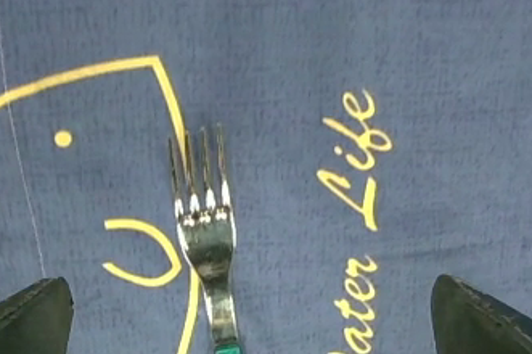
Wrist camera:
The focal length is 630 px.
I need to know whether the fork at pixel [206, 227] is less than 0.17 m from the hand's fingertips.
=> yes
